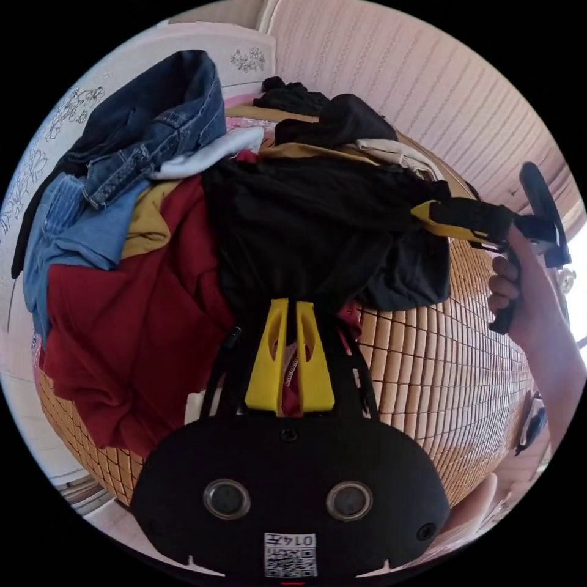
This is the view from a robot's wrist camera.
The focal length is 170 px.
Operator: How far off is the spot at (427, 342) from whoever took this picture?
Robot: 13 centimeters from the camera.
